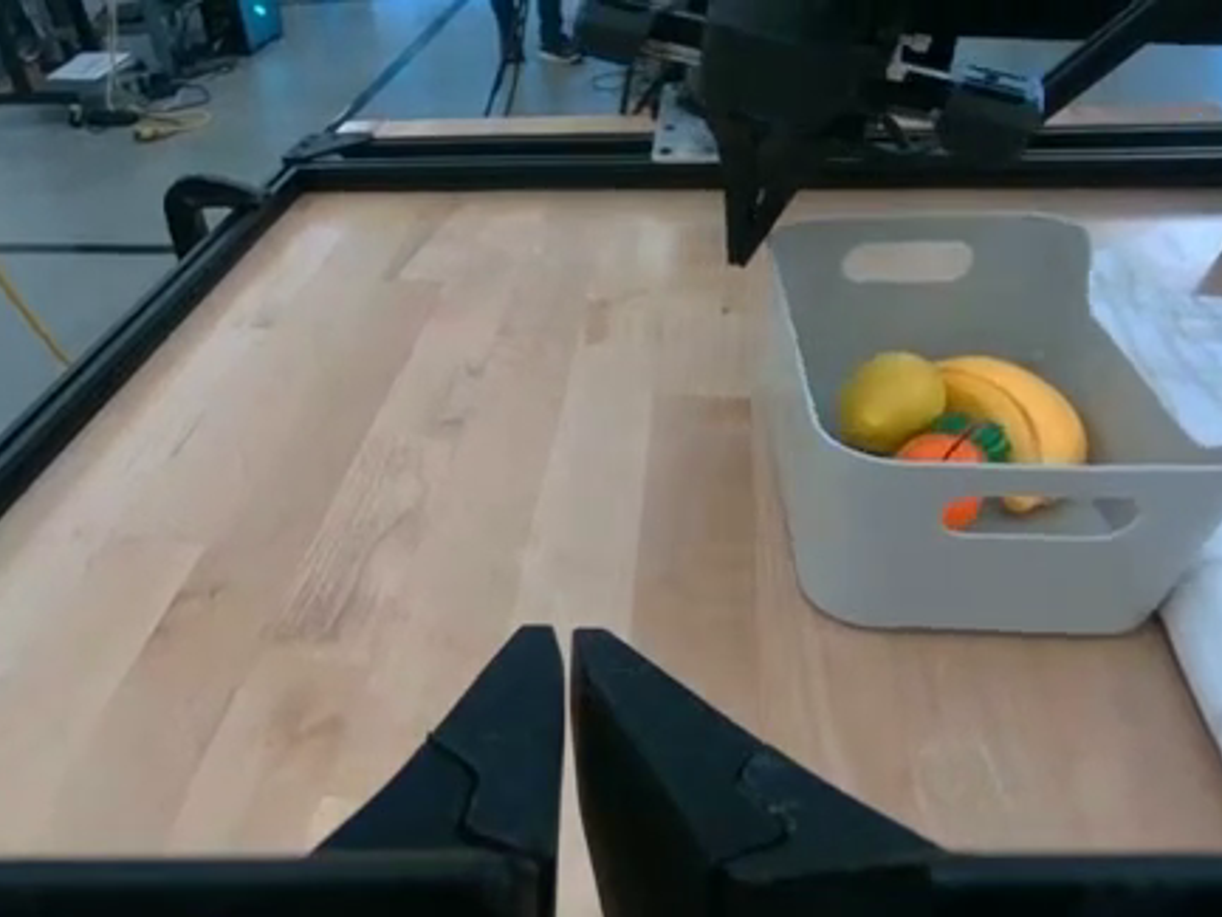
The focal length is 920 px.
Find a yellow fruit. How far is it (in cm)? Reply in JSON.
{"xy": [890, 399], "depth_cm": 38.6}
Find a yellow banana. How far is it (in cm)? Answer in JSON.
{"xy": [997, 390], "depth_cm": 38.6}
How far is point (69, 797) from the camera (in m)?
0.317
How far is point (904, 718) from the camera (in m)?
0.312
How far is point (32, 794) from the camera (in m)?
0.319
